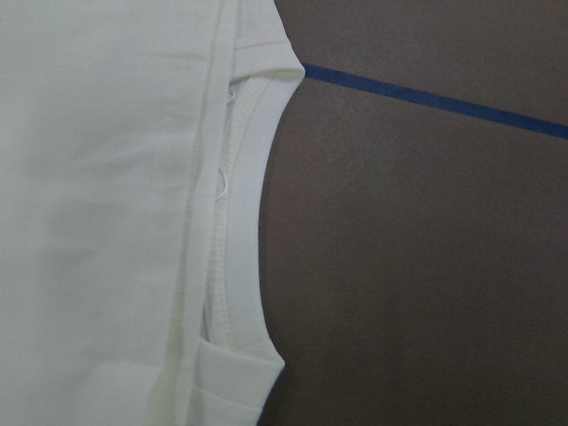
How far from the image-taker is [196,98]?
0.232 m

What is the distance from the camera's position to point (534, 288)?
23.5 cm

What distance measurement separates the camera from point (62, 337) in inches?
7.24

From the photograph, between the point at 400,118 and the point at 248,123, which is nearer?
the point at 248,123

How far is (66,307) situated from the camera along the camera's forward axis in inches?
7.39

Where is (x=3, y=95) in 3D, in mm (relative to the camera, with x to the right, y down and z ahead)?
(-146, -61, 213)

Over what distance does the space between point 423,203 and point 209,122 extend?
5.18 inches

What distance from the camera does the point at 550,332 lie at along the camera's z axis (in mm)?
229

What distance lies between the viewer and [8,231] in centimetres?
19.2

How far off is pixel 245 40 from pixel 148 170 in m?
0.102

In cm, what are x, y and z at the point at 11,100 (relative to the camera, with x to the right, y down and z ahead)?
(-14.3, -5.8, 21.3)

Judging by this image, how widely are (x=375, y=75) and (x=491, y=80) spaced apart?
0.274 feet

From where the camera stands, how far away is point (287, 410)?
0.637 ft

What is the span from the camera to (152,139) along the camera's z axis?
0.722ft

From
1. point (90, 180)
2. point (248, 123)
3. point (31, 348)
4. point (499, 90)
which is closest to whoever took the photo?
point (31, 348)

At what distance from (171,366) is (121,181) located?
0.312 feet

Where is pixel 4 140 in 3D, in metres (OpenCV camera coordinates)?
(-0.141, -0.036, 0.206)

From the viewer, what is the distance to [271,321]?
0.205 m

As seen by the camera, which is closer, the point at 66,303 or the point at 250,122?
the point at 66,303

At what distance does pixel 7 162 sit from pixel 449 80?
264mm

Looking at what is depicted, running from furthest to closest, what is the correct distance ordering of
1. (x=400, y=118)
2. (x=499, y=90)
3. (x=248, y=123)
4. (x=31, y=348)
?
(x=499, y=90), (x=400, y=118), (x=248, y=123), (x=31, y=348)

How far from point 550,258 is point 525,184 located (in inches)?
1.88

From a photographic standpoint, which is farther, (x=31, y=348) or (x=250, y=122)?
(x=250, y=122)
